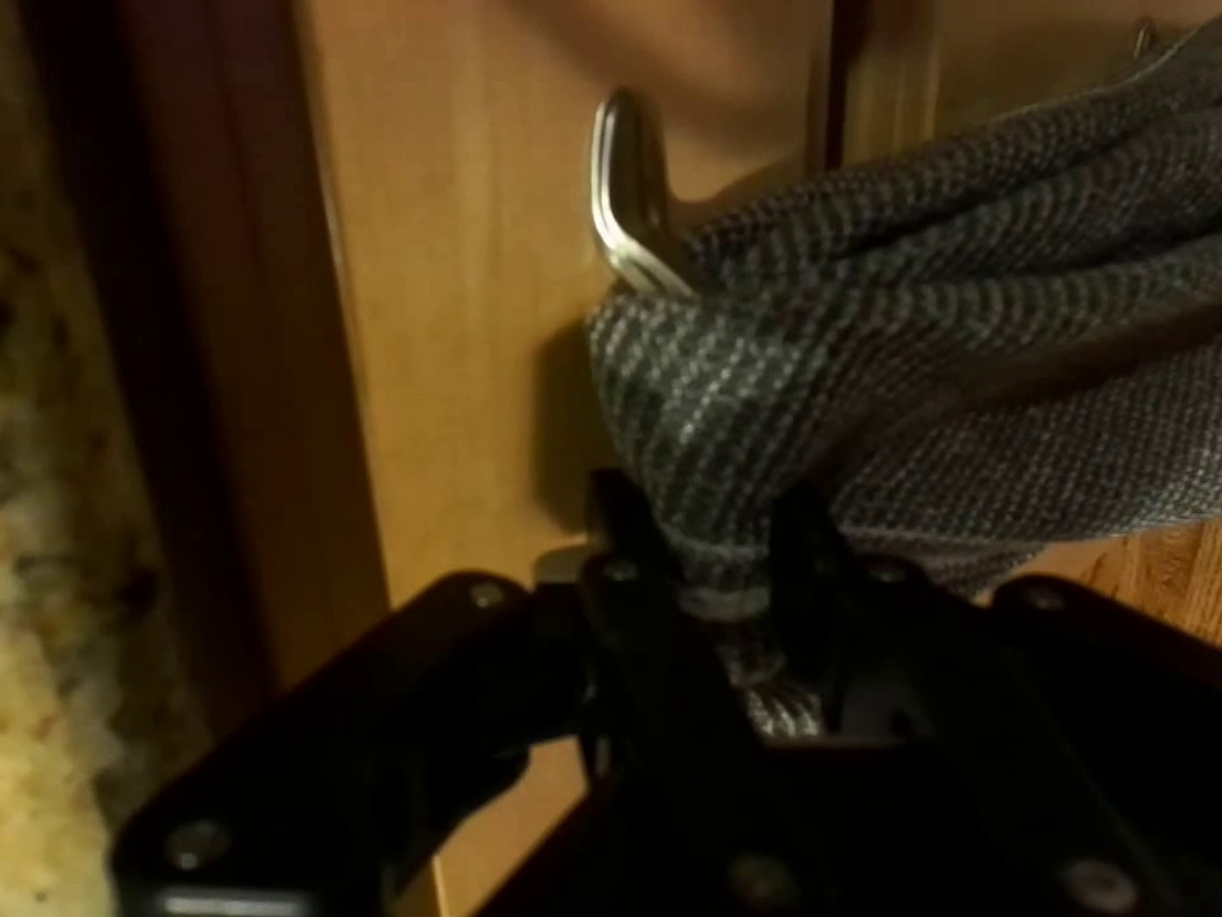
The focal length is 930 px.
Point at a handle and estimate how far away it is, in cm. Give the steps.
Location: (616, 212)
Edges: (605, 99), (655, 292)
Apparent span = √((655 - 605)² + (292 - 99)²) = 199 px
Real span ≈ 3.2 cm
Depth = focal length × real span / apparent span = 930 × 3.2 / 199 = 15.0 cm
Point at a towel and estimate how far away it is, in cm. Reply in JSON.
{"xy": [961, 345], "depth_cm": 15.5}
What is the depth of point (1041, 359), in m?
0.169
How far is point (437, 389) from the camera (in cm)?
14.3
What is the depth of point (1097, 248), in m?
0.178
